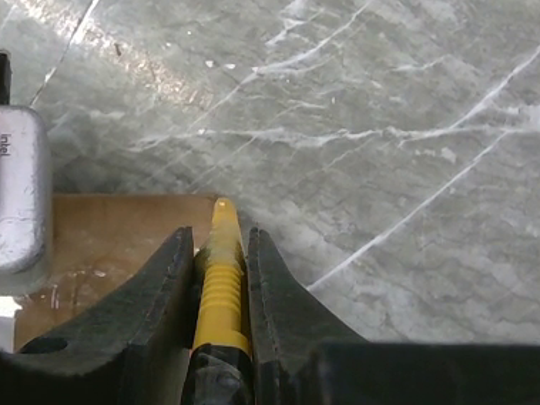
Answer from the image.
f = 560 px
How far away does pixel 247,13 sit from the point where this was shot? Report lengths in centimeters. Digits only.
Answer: 28.7
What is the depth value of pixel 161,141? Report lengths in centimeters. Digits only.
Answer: 28.9
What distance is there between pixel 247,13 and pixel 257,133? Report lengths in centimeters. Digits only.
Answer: 6.3
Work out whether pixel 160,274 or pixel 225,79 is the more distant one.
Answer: pixel 225,79
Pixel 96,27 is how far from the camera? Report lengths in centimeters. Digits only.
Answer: 28.6
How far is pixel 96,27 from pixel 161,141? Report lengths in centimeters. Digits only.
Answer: 6.9
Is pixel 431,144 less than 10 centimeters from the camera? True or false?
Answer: false
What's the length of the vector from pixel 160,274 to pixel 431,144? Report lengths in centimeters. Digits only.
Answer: 21.7
